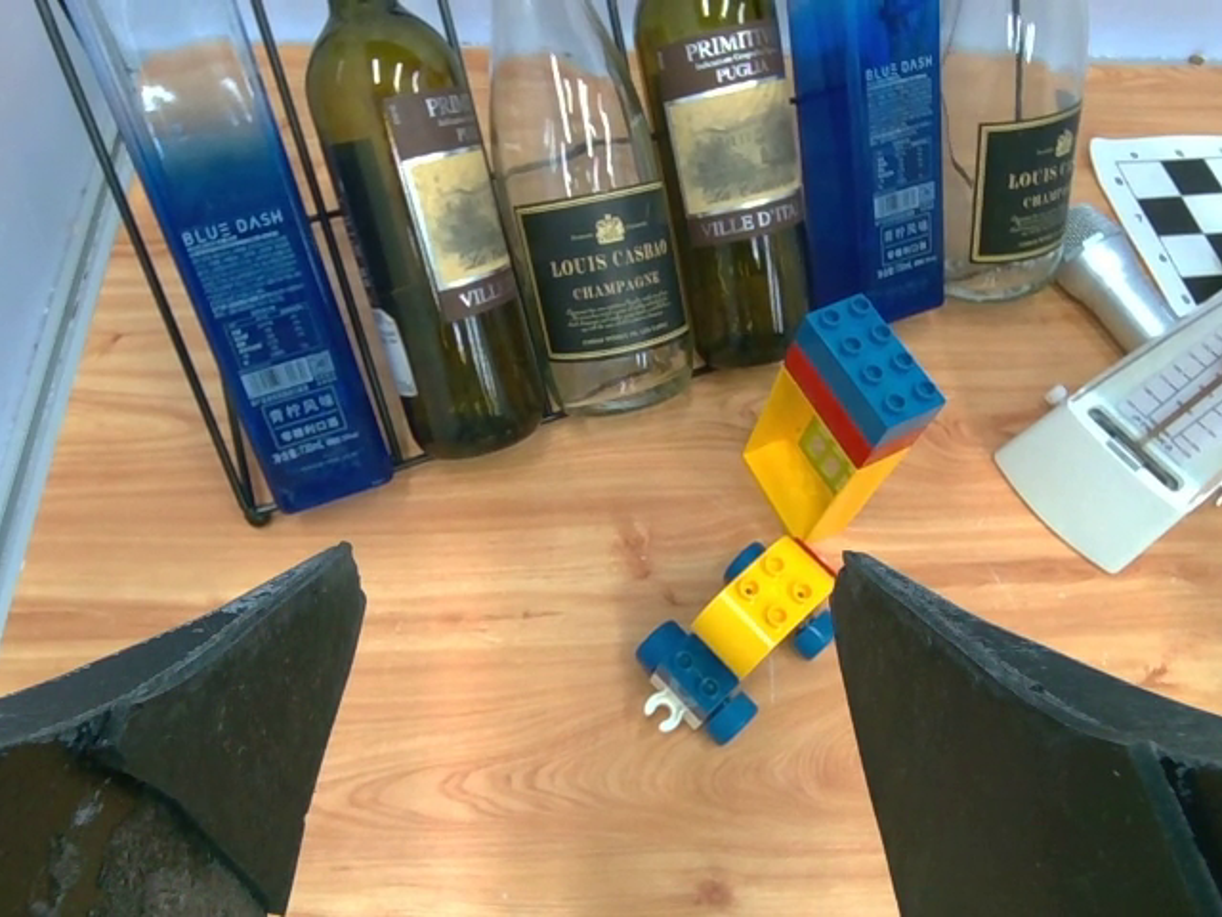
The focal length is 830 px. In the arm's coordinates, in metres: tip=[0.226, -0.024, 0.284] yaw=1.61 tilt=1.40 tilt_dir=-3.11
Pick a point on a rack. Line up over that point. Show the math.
Rack: pixel (258, 507)
Where the gripper would land: (573, 786)
Error right in the image ≈ -0.172 m
Error up in the image ≈ 0.135 m
Image right, in the arm's axes = (cos(yaw), sin(yaw)) = (cos(1.61), sin(1.61)) = (-0.039, 0.999)
Image up, in the arm's axes = (-sin(yaw), cos(yaw)) = (-0.999, -0.039)
Move = error right × image right + error up × image up = -0.172 × (-0.039, 0.999) + 0.135 × (-0.999, -0.039) = (-0.128, -0.177) m
New position = tip + move = (0.226, -0.024) + (-0.128, -0.177) = (0.098, -0.201) m
Distance to move = √((-0.128)² + (-0.177)²) = 0.218 m
Lined up before the move (within 0.02 m)? 0.218 ≥ 0.02, so no
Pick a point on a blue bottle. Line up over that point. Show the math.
Blue bottle: pixel (168, 48)
Where the gripper would land: (573, 786)
Error right in the image ≈ -0.174 m
Error up in the image ≈ 0.251 m
Image right, in the arm's axes = (cos(yaw), sin(yaw)) = (cos(1.61), sin(1.61)) = (-0.039, 0.999)
Image up, in the arm's axes = (-sin(yaw), cos(yaw)) = (-0.999, -0.039)
Move = error right × image right + error up × image up = -0.174 × (-0.039, 0.999) + 0.251 × (-0.999, -0.039) = (-0.244, -0.184) m
New position = tip + move = (0.226, -0.024) + (-0.244, -0.184) = (-0.018, -0.208) m
Distance to move = √((-0.244)² + (-0.184)²) = 0.306 m
Lined up before the move (within 0.02 m)? 0.306 ≥ 0.02, so no
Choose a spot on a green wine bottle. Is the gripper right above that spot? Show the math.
Green wine bottle: pixel (388, 96)
Where the gripper would land: (573, 786)
Error right in the image ≈ -0.092 m
Error up in the image ≈ 0.262 m
Image right, in the arm's axes = (cos(yaw), sin(yaw)) = (cos(1.61), sin(1.61)) = (-0.039, 0.999)
Image up, in the arm's axes = (-sin(yaw), cos(yaw)) = (-0.999, -0.039)
Move = error right × image right + error up × image up = -0.092 × (-0.039, 0.999) + 0.262 × (-0.999, -0.039) = (-0.258, -0.102) m
New position = tip + move = (0.226, -0.024) + (-0.258, -0.102) = (-0.032, -0.126) m
Distance to move = √((-0.258)² + (-0.102)²) = 0.277 m
Lined up (within 0.02 m)? 0.277 ≥ 0.02, so no
